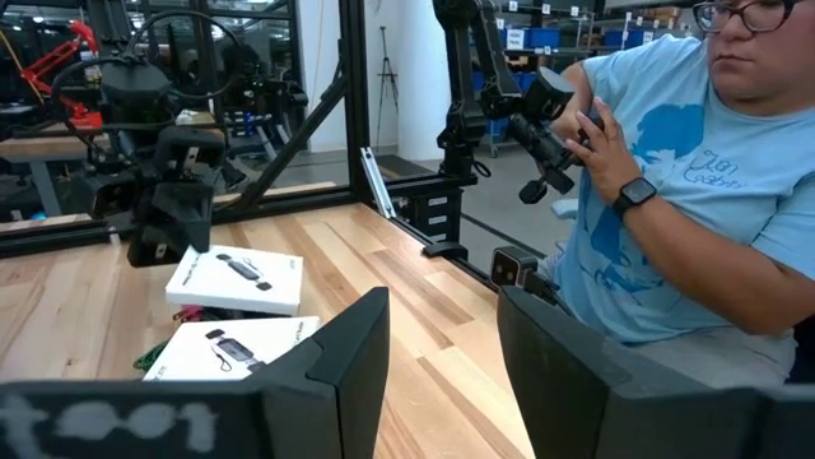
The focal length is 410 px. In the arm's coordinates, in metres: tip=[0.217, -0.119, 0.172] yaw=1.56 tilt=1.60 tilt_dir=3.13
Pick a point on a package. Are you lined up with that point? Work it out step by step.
Package: pixel (231, 278)
Where the gripper would land, going straight down: below the image
Error right in the image ~ -0.182 m
Error up in the image ~ 0.257 m
Image right, in the arm's axes = (cos(yaw), sin(yaw)) = (cos(1.56), sin(1.56)) = (0.011, 1.000)
Image up, in the arm's axes = (-sin(yaw), cos(yaw)) = (-1.000, 0.011)
Move = error right * image right + error up * image up = -0.182 * (0.011, 1.000) + 0.257 * (-1.000, 0.011) = (-0.259, -0.179) m
New position = tip + move = (0.217, -0.119) + (-0.259, -0.179) = (-0.042, -0.298) m
Length of the move = sqrt((-0.259)**2 + (-0.179)**2) = 0.315 m
Lined up (within 0.02 m)? 0.315 >= 0.02, so no
